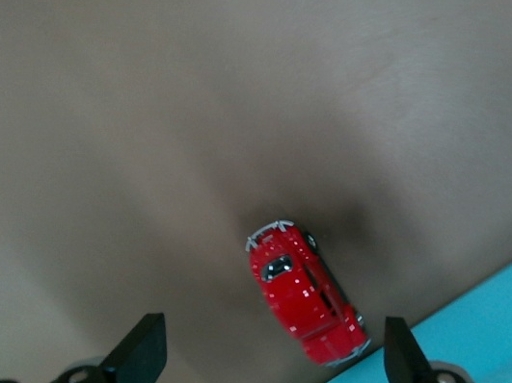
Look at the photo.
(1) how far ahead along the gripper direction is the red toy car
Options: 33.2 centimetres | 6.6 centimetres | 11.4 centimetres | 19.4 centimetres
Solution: 6.6 centimetres
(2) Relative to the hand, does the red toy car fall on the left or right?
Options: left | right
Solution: right
